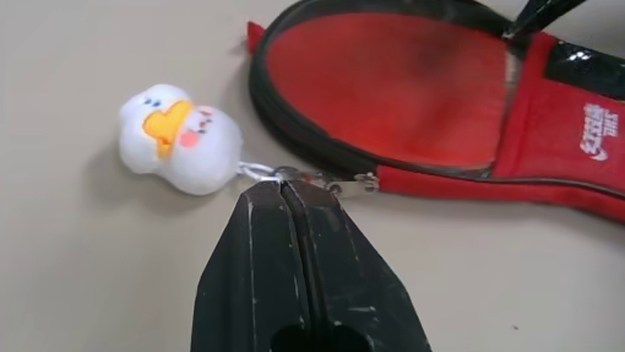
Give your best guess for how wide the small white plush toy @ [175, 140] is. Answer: About 40 mm, judging by the image.
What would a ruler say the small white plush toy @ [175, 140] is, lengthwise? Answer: Somewhere around 64 mm.
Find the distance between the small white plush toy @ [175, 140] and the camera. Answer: 233 mm.
